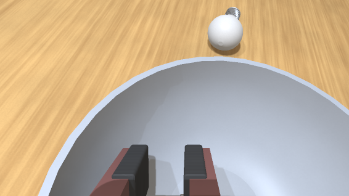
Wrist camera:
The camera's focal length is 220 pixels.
Query: Quick sanity check: is the bulb closer than 15 cm to the end effector tips?
Result: Yes
